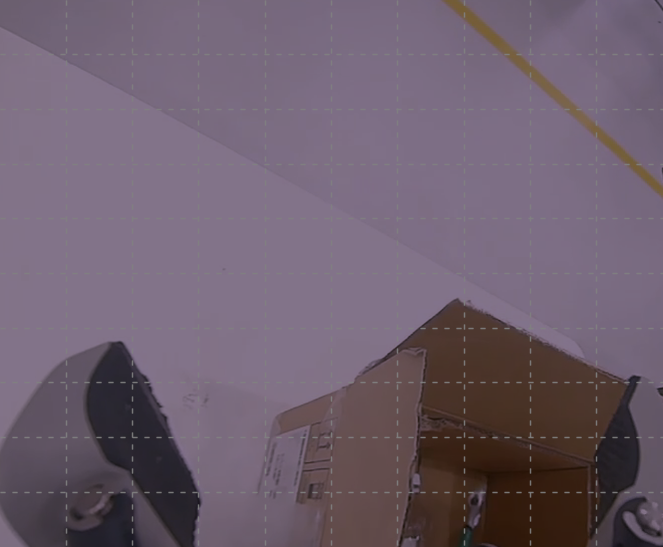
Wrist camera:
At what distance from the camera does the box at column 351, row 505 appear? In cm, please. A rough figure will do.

25 cm

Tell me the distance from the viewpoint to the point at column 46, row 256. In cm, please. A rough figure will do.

44 cm

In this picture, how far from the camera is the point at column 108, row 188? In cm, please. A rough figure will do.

49 cm

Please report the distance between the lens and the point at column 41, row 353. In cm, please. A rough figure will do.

41 cm

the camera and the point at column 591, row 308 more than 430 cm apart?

no

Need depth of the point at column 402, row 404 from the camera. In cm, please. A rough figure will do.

24 cm

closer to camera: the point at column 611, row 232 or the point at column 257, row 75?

the point at column 257, row 75

